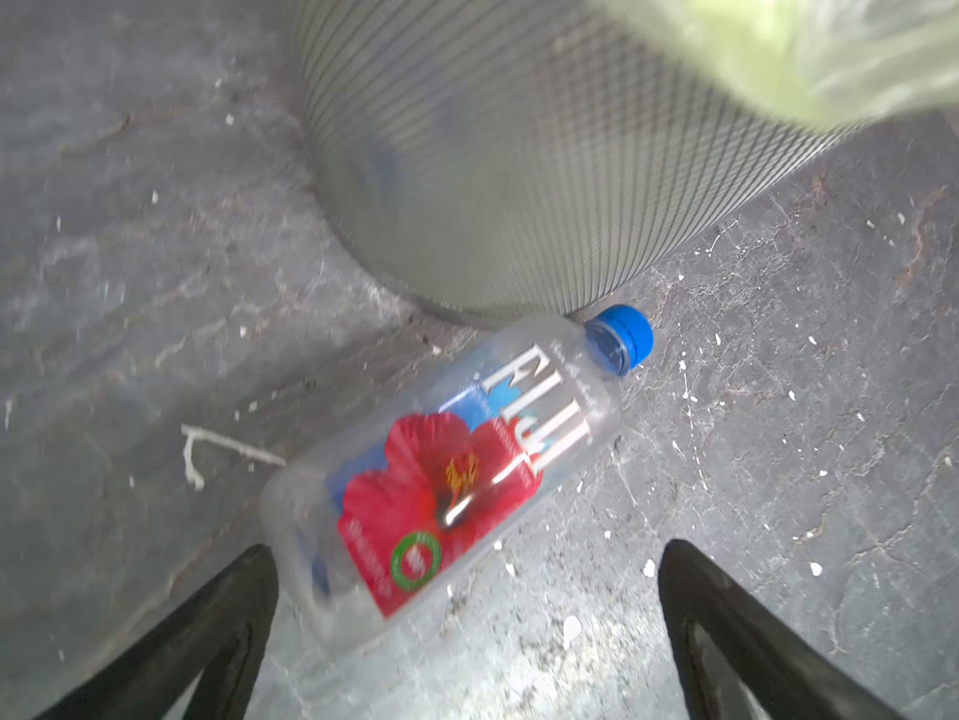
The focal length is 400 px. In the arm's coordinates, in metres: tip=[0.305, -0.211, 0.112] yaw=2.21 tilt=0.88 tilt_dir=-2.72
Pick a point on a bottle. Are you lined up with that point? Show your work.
Bottle: at (444, 474)
Spot straight below the gripper: (443, 560)
Gap right in the image ≈ -0.001 m
Gap up in the image ≈ 0.023 m
Image right, in the arm's axes = (cos(yaw), sin(yaw)) = (cos(2.21), sin(2.21)) = (-0.597, 0.803)
Image up, in the arm's axes = (-sin(yaw), cos(yaw)) = (-0.803, -0.597)
Move = gap right * image right + gap up * image up = -0.001 * (-0.597, 0.803) + 0.023 * (-0.803, -0.597) = (-0.018, -0.015) m
New position = tip + move = (0.305, -0.211) + (-0.018, -0.015) = (0.287, -0.226) m
Distance to move = sqrt((-0.018)^2 + (-0.015)^2) = 0.023 m
Lined up (within 0.02 m)? 0.023 >= 0.02, so no
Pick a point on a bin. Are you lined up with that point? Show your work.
Bin: at (519, 186)
Spot straight below the gripper: (443, 560)
Gap right in the image ≈ 0.013 m
Gap up in the image ≈ 0.100 m
Image right, in the arm's axes = (cos(yaw), sin(yaw)) = (cos(2.21), sin(2.21)) = (-0.597, 0.803)
Image up, in the arm's axes = (-sin(yaw), cos(yaw)) = (-0.803, -0.597)
Move = gap right * image right + gap up * image up = 0.013 * (-0.597, 0.803) + 0.100 * (-0.803, -0.597) = (-0.088, -0.049) m
New position = tip + move = (0.305, -0.211) + (-0.088, -0.049) = (0.217, -0.260) m
Distance to move = sqrt((-0.088)^2 + (-0.049)^2) = 0.101 m
Lined up (within 0.02 m)? 0.101 >= 0.02, so no
